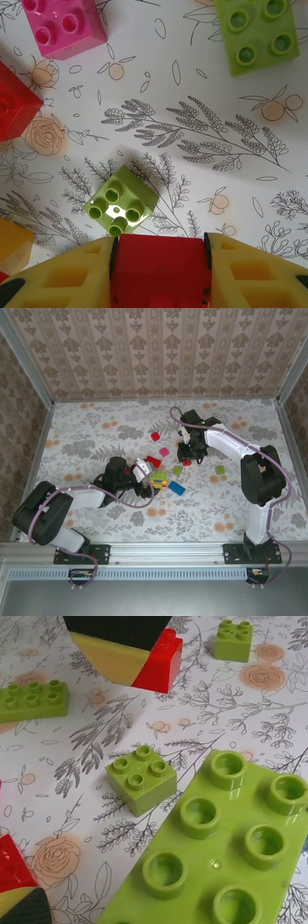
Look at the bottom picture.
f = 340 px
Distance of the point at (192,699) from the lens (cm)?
27.7 centimeters.
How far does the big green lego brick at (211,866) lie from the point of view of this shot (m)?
0.099 meters.
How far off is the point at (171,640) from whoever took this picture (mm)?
180 millimeters.
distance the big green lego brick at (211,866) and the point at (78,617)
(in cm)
11.1 centimeters.
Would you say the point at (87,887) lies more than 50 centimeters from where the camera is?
No.
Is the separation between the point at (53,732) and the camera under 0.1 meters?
No.
